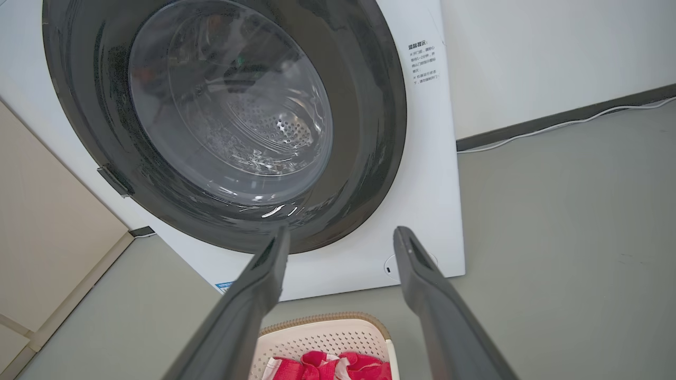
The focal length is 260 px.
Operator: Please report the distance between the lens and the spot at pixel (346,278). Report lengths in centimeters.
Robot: 52.9 cm
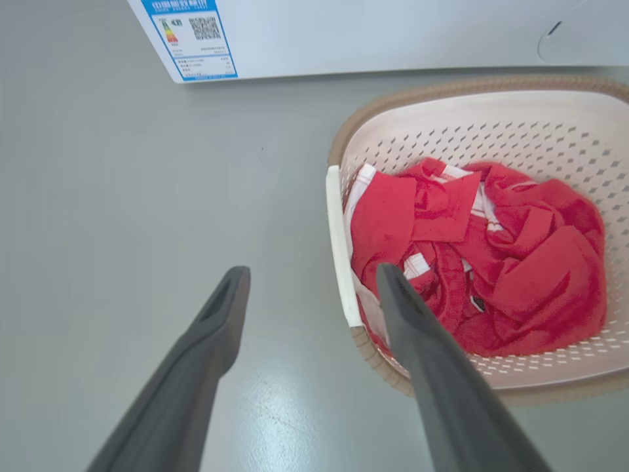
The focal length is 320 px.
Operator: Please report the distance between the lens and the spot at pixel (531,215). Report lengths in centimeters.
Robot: 28.1 cm
